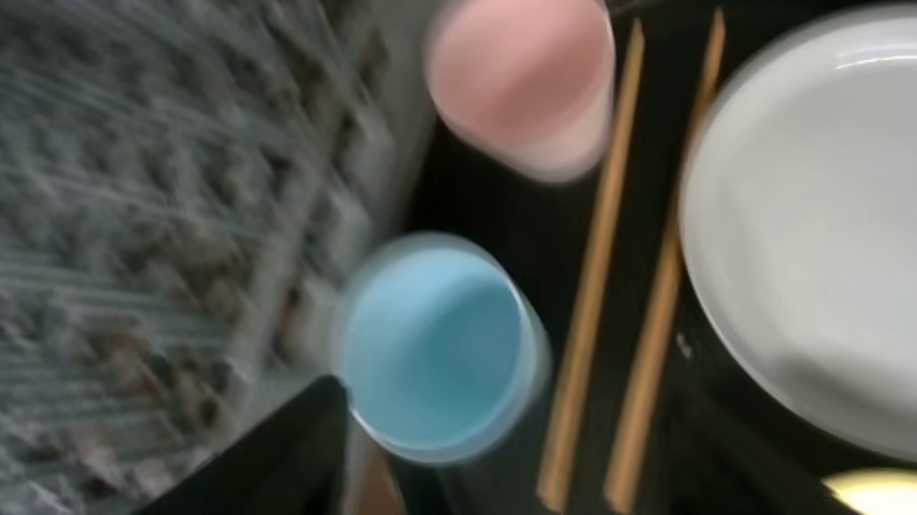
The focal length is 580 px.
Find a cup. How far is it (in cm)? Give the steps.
Location: (439, 337)
Edges: (365, 262), (502, 438)
Size in pixels = √((502 - 365)² + (438 - 262)²) = 223 px
Actual size ≈ 8.5 cm
Depth = focal length × actual size / size in pixels = 580 × 8.5 / 223 = 22.1 cm
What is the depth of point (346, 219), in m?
0.260
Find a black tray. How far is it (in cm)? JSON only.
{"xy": [526, 217], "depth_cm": 30.4}
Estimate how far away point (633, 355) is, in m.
0.270
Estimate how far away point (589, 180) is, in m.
0.299
